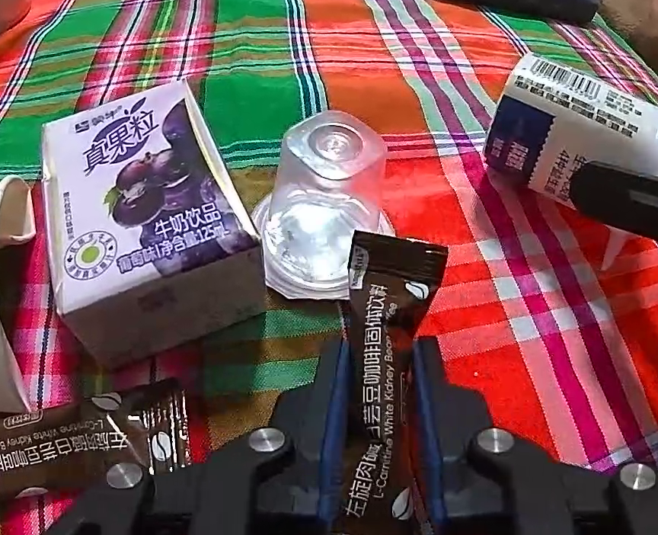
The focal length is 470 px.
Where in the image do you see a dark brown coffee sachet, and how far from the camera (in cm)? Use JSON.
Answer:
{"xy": [381, 403], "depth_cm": 10.1}

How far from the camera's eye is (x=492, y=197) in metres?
0.168

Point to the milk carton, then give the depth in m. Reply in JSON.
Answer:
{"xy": [145, 205], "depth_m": 0.107}

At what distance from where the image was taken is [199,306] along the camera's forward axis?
0.374 ft

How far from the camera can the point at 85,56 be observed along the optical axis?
20.7cm

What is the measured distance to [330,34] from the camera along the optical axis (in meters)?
0.230

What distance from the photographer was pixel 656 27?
0.513m

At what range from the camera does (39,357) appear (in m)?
0.120

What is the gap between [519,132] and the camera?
0.140 meters

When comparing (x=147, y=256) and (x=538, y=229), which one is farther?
(x=538, y=229)

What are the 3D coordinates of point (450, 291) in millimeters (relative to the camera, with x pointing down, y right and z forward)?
(8, 38, 144)

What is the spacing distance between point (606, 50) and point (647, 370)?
248mm

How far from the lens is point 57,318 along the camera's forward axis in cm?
12.8

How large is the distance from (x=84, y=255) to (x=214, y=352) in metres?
0.046

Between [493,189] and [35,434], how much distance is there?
174mm

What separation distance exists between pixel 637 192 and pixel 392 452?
0.326ft

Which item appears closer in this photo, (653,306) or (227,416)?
(227,416)

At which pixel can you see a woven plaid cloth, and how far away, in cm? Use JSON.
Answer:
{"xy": [236, 60], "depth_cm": 20.9}

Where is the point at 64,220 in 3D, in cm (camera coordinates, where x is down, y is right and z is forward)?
(-1.0, -6.7, 10.3)
